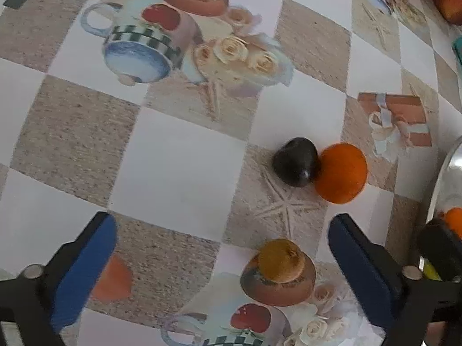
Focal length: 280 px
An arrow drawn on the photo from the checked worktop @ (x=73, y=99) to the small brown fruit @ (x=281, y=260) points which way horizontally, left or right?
right
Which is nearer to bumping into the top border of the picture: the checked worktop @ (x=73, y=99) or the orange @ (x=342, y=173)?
the checked worktop
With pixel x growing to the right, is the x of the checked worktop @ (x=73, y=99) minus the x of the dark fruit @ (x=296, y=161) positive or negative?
negative
